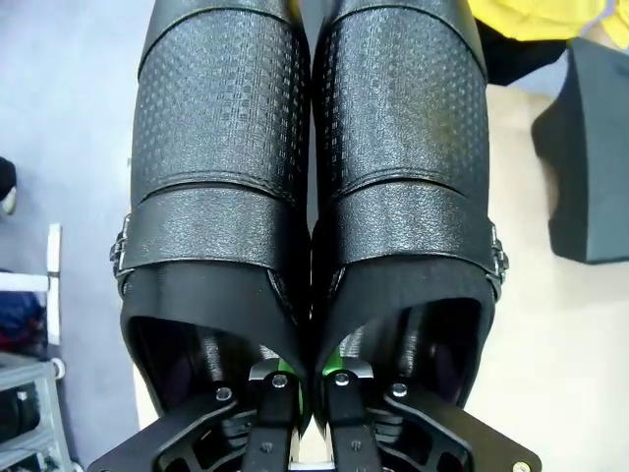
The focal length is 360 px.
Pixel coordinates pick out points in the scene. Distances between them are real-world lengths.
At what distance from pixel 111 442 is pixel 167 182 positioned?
5.319 feet

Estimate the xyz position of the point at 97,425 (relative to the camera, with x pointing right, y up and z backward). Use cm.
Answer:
(-93.1, -79.2, -119.4)

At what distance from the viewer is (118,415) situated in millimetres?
1209

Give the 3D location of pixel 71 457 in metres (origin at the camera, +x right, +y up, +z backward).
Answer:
(-1.123, -1.000, -1.152)

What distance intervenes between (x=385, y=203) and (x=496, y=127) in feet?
1.180

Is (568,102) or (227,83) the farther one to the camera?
(568,102)

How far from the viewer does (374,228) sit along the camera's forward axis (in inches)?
4.14

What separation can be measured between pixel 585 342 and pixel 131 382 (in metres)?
1.465

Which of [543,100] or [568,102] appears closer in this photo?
[568,102]

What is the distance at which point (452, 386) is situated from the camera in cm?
12.0

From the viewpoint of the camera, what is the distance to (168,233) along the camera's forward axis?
98mm

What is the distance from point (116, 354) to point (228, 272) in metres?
1.456

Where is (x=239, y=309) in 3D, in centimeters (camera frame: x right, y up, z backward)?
(-2.0, -1.8, -9.5)

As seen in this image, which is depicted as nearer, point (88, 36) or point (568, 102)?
point (568, 102)

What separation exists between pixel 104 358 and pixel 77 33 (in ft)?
5.640

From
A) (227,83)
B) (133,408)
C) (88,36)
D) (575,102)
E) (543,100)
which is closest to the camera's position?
(227,83)

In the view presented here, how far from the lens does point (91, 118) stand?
1363mm

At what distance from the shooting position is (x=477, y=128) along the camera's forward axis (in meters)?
0.119

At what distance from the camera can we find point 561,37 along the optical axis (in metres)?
0.463

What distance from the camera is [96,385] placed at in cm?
122.1

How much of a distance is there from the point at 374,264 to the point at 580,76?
0.363m

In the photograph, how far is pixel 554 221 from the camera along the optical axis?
348mm

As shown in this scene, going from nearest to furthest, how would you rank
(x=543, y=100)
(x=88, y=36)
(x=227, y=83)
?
1. (x=227, y=83)
2. (x=543, y=100)
3. (x=88, y=36)
